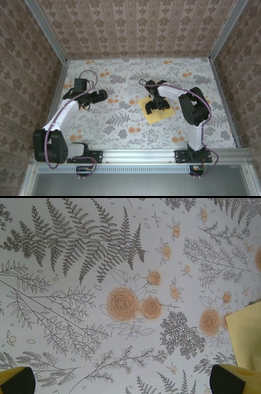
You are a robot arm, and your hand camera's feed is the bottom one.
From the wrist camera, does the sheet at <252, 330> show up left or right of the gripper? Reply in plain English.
I'd say right.
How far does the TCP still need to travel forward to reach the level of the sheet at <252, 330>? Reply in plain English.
About 19.5 cm, forward only.
